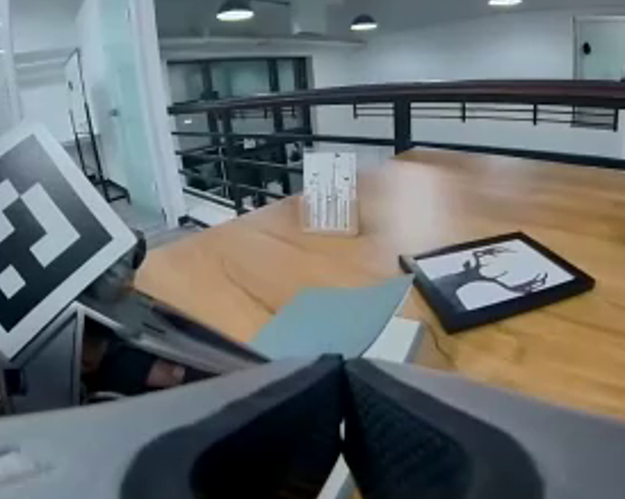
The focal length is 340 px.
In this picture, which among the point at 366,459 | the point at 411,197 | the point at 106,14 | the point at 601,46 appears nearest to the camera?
the point at 366,459

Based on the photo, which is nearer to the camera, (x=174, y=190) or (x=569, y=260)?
(x=569, y=260)

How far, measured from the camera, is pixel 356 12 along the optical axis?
5.194 m

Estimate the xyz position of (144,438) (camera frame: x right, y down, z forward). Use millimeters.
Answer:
(-33, 38, 64)

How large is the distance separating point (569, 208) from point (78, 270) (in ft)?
2.381

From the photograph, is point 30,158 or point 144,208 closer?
point 30,158

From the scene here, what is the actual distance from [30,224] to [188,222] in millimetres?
2892

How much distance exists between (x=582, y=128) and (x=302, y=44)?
5.081 metres

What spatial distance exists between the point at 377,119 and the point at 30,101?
233.03 inches

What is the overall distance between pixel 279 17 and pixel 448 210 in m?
5.595

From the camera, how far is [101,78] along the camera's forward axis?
280.9 cm

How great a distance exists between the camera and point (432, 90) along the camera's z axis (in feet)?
3.573

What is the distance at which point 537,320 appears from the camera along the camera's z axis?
334 millimetres

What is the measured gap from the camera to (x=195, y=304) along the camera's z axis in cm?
43.1

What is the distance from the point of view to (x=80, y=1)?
104.71 inches

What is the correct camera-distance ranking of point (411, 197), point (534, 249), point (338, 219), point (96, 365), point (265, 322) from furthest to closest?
point (411, 197) > point (338, 219) > point (534, 249) > point (265, 322) > point (96, 365)

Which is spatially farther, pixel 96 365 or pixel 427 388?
pixel 96 365

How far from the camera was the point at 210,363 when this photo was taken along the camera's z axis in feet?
0.522

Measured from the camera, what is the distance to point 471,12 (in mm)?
4447

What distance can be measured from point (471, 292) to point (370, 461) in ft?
1.084

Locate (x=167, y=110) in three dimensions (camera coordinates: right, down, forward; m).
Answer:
(-1.162, -1.060, 2.468)

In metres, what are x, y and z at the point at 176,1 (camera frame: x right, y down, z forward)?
(-1.984, -3.382, 3.886)

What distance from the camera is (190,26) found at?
4161mm
